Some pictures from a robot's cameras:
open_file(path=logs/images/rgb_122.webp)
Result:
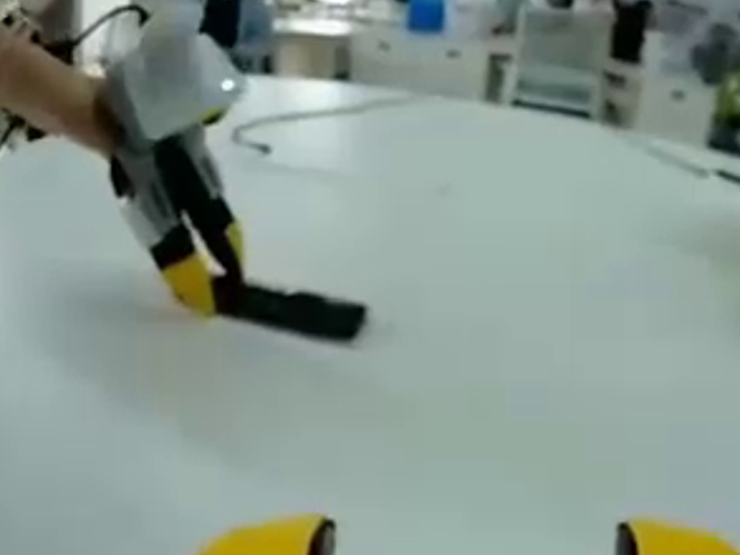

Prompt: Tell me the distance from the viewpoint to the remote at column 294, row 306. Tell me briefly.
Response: I'd say 36.9 cm.

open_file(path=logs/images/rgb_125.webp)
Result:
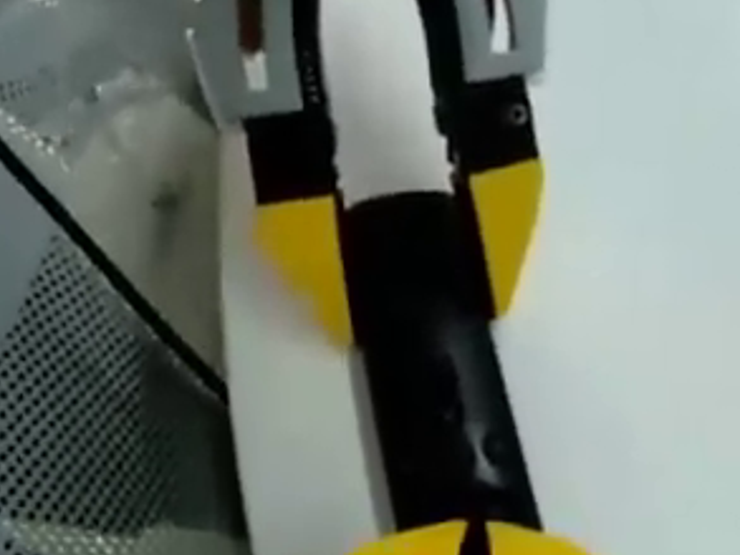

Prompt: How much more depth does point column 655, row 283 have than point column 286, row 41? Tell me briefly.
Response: by 4.1 cm

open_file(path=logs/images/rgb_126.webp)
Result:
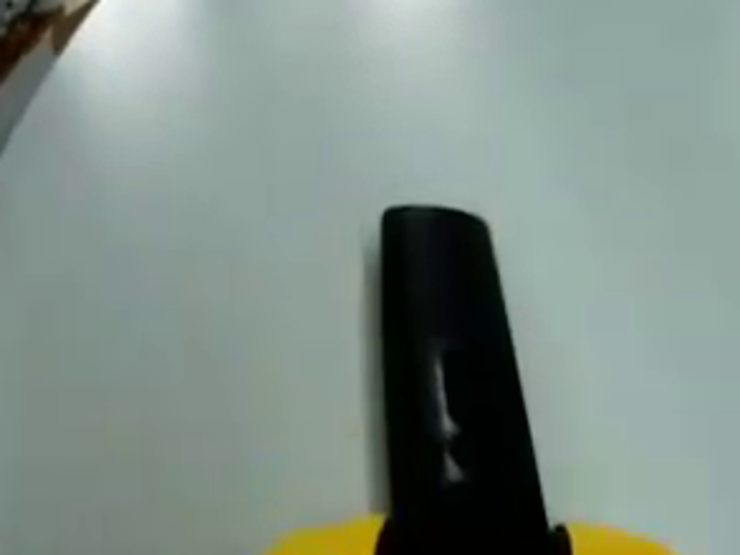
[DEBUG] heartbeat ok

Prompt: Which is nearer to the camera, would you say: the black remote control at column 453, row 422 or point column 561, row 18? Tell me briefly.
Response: The black remote control at column 453, row 422 is closer to the camera.

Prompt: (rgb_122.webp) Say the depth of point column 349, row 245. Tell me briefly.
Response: 47.1 cm.

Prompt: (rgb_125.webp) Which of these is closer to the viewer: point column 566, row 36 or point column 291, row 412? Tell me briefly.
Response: Point column 291, row 412 is nearer.

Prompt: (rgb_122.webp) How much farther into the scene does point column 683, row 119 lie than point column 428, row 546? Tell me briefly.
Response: Approximately 195.4 cm.

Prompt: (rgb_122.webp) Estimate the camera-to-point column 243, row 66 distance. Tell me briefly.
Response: 245.1 cm from the camera.

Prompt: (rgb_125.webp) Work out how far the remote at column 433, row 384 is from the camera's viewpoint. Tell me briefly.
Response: Close to 13.5 cm.

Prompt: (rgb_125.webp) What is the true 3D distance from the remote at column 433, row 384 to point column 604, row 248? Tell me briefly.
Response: About 7.9 cm.

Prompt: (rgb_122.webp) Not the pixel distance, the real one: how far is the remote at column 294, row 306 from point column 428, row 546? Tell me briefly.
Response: I get 19.7 cm.

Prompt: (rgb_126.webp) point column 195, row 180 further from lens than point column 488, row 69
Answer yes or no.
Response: No

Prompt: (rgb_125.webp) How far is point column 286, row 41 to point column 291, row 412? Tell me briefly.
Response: Somewhere around 10.3 cm.

